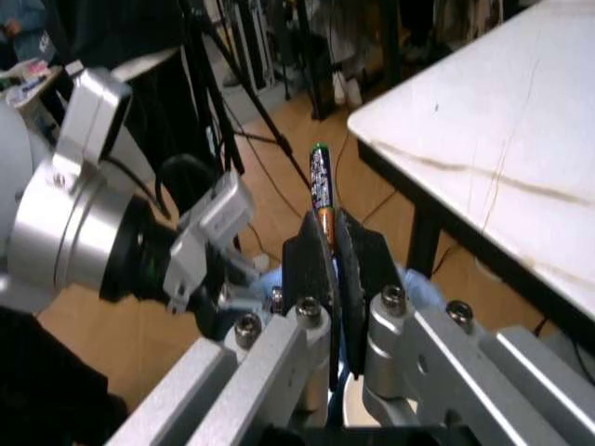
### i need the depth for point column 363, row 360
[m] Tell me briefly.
Point column 363, row 360 sits about 0.098 metres away.

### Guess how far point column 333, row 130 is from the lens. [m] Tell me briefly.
Depth: 2.059 metres.

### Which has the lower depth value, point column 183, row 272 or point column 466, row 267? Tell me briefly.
Point column 183, row 272 is closer to the camera.

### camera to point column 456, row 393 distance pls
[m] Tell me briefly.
It's roughly 0.064 metres from the lens.

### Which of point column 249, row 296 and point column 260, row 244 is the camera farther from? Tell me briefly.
Point column 260, row 244 is farther.

